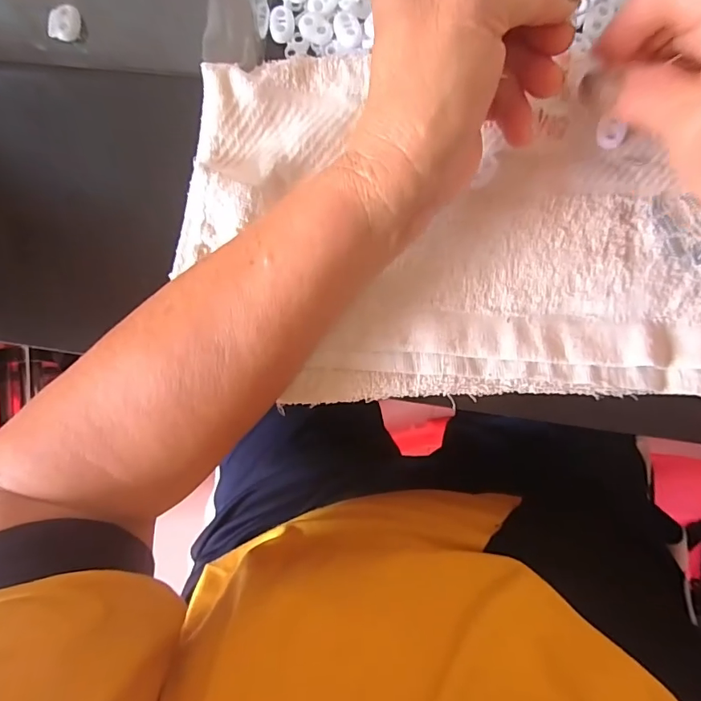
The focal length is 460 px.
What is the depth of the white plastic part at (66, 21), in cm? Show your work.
Endpoints: (64, 4), (64, 42)
Real size ~ 2.4 cm
Size in pixels = 42 - 4 = 38 px
Distance from the camera = focal length * real size / size in pixels = 460 * 2.4 / 38 = 29.1 cm
